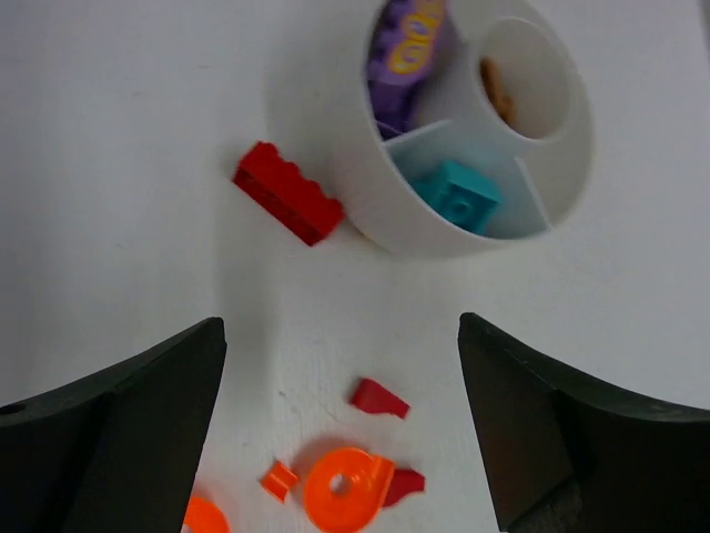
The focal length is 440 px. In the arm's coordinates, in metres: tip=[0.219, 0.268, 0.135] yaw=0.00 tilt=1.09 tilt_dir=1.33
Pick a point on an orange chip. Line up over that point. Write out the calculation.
Orange chip: pixel (277, 479)
Where the gripper would land: (265, 334)
Offset right in the picture: about 0.009 m
Offset up in the picture: about -0.081 m
Picture right, in the arm's axes = (cos(yaw), sin(yaw)) = (cos(0.00), sin(0.00)) = (1.000, 0.000)
Picture up, in the arm's axes = (-sin(yaw), cos(yaw)) = (0.000, 1.000)
Move = offset right * picture right + offset up * picture up = 0.009 * (1.000, 0.000) + (-0.081) * (0.000, 1.000) = (0.009, -0.081) m
New position = tip + move = (0.219, 0.268) + (0.009, -0.081) = (0.228, 0.187) m
Length of the move = sqrt(0.009^2 + (-0.081)^2) = 0.081 m
Lined up before moving (within 0.02 m)? 0.081 >= 0.02, so no
